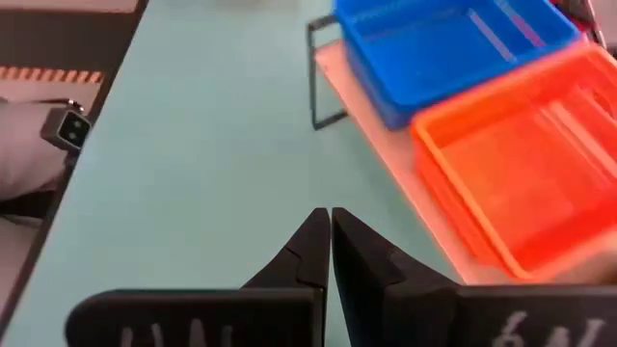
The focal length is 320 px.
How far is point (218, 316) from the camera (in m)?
0.035
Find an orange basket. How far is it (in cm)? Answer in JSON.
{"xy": [515, 143], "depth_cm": 24.1}
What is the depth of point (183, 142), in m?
0.451
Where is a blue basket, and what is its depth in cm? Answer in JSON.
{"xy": [429, 46], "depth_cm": 28.6}
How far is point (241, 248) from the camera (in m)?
0.391
